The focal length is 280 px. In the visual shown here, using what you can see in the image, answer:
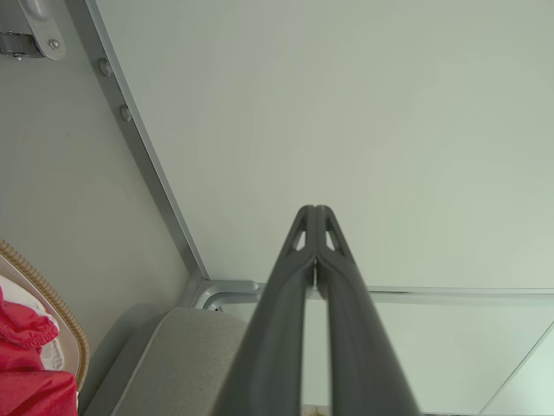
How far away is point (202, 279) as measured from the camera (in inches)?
38.46

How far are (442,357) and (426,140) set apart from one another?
37.28 inches

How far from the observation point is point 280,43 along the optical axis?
493 mm

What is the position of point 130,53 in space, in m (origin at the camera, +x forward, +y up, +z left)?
(0.554, 0.301, 0.283)

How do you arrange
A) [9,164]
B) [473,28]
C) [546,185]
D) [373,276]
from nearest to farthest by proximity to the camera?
1. [473,28]
2. [9,164]
3. [546,185]
4. [373,276]

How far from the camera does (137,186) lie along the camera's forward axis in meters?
0.747

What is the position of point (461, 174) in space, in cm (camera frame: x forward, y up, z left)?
(56.9, 7.3, -40.5)

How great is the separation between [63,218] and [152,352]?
31.8 cm

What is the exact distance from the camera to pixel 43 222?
1.705 feet

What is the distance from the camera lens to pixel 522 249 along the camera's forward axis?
0.655 meters

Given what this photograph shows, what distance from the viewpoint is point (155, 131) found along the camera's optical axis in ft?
2.135

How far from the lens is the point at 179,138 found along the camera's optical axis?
2.141ft

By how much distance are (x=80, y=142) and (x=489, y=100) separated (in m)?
0.798

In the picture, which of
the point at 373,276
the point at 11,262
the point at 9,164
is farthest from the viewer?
the point at 373,276

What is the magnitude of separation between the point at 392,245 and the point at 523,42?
0.514 m

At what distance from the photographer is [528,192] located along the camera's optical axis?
0.555 metres

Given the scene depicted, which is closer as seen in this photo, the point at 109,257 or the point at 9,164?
the point at 9,164

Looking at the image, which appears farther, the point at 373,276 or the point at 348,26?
the point at 373,276

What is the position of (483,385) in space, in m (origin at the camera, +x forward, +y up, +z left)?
(1.118, -0.780, -0.897)

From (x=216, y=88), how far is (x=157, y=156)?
235 millimetres

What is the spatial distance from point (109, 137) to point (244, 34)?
1.276 ft

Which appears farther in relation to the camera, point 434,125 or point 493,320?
point 493,320

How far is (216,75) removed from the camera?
1.804 feet
